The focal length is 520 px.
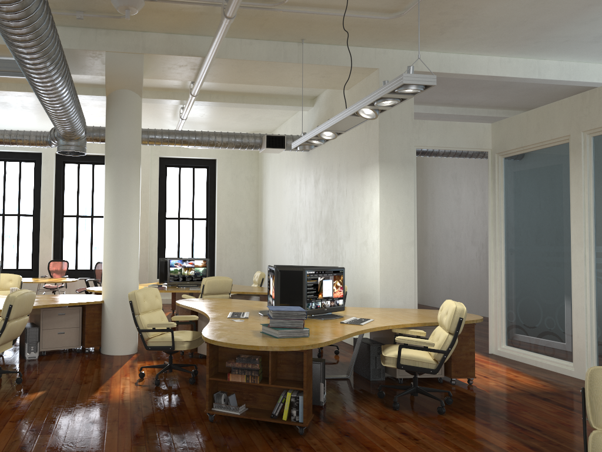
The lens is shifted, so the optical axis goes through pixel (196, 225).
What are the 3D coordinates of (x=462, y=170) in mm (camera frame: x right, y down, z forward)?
(6626, -1383, 12982)

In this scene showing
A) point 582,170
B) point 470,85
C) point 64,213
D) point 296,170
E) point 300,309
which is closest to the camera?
point 300,309

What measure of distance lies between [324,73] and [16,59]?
4.57m

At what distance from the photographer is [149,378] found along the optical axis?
5.96 metres

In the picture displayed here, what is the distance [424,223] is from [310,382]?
1167cm

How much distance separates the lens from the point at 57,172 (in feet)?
45.5

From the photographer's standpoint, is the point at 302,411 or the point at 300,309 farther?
the point at 300,309

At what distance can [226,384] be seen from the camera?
4677mm

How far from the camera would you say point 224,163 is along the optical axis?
14.3m

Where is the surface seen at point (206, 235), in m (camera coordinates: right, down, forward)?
(0.26, 0.25, 14.46)

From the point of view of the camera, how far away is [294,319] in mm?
4473

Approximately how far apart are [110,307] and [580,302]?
5870 mm

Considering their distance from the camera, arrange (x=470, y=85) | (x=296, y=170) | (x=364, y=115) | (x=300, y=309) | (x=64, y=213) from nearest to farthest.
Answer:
(x=300, y=309) → (x=364, y=115) → (x=470, y=85) → (x=296, y=170) → (x=64, y=213)

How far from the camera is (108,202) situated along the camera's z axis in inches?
289

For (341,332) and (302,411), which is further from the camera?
(341,332)

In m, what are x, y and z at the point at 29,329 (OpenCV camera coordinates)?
(-2.21, 1.36, 6.88)

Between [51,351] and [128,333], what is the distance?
117cm

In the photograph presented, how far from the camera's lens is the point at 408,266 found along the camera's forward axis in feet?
24.7

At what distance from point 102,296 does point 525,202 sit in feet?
19.8

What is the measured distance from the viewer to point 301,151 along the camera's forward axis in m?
10.5

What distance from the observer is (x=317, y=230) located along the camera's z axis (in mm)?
9911

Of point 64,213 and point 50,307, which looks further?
point 64,213

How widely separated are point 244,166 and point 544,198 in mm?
8274
